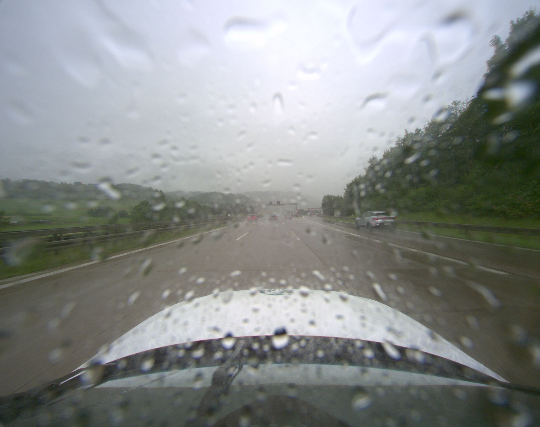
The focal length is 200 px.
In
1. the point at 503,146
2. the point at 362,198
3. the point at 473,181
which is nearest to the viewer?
the point at 473,181

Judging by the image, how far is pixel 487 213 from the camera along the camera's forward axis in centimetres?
1535

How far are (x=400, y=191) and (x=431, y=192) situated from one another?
4874 mm

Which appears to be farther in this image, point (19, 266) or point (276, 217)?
point (276, 217)

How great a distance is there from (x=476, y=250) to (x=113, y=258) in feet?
46.7

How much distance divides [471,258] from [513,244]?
4600mm

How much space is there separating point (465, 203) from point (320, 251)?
16384 mm

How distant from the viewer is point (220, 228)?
24.9 meters

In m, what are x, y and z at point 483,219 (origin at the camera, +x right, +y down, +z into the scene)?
(15.64, 0.52, 15.09)

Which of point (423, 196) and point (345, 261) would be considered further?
point (423, 196)

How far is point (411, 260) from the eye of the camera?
6360 millimetres

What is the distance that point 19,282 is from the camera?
217 inches

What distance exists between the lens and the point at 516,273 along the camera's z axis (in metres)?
4.83

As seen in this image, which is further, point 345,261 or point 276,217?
point 276,217

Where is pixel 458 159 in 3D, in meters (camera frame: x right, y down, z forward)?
(31.70, -8.97, 34.63)

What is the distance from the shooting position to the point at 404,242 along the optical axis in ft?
32.9

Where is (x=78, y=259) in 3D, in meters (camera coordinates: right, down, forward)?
(-7.05, 1.67, 7.30)

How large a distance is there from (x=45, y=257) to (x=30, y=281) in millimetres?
2101

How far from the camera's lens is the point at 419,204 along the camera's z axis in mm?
22751

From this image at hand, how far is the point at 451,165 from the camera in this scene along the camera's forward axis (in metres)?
29.5

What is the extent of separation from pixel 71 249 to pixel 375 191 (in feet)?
148

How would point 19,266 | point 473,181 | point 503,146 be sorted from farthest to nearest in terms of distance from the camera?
1. point 503,146
2. point 473,181
3. point 19,266

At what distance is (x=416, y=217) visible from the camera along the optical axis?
22.1m
